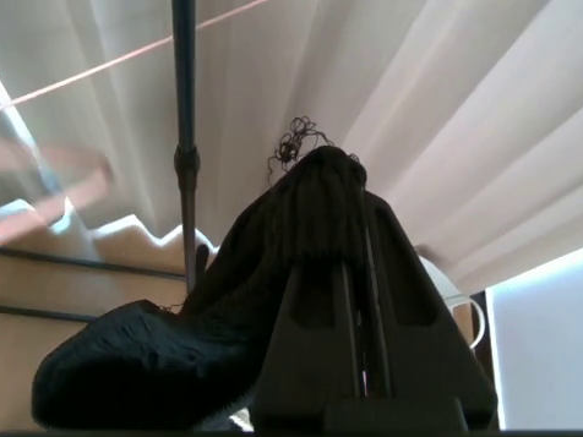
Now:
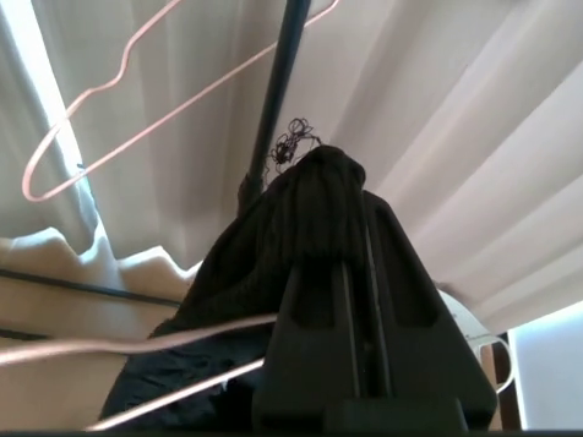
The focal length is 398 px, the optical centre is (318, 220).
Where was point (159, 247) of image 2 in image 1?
[132, 216]
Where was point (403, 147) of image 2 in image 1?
[360, 107]
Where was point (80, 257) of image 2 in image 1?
[51, 228]
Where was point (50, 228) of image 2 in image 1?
[19, 200]
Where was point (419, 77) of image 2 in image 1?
[369, 30]
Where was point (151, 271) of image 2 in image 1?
[125, 240]
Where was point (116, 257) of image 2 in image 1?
[89, 227]
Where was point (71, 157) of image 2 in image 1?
[21, 127]
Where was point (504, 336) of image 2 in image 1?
[478, 295]
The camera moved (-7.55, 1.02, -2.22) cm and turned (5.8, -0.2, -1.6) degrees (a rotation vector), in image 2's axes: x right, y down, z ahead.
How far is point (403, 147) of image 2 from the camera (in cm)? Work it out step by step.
In image 1: (360, 107)
Lens distortion: small
With the camera's turn undone = (360, 107) rotated by (-5.8, 0.2, 1.6) degrees = (363, 151)
Disparity in x = 363 - 403 = -40 px
Pixels from centre = 363 - 318 = 45 px
Depth = (focal length × move right - pixels from centre × move ahead) / disparity = (398 × (-7.55) - 45 × (-2.22)) / (-40) = (-3004.9 - (-99.9)) / (-40) = -2905 / (-40) = 72.6 cm
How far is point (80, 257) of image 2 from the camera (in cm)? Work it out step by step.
In image 1: (51, 228)
Lens distortion: small
With the camera's turn undone = (51, 228) rotated by (-5.8, 0.2, 1.6) degrees = (51, 261)
Disparity in x = 51 - 80 = -29 px
Pixels from centre = 51 - 318 = -267 px
Depth = (focal length × move right - pixels from centre × move ahead) / disparity = (398 × (-7.55) - (-267) × (-2.22)) / (-29) = (-3004.9 - 592.74) / (-29) = -3597.64 / (-29) = 124.1 cm
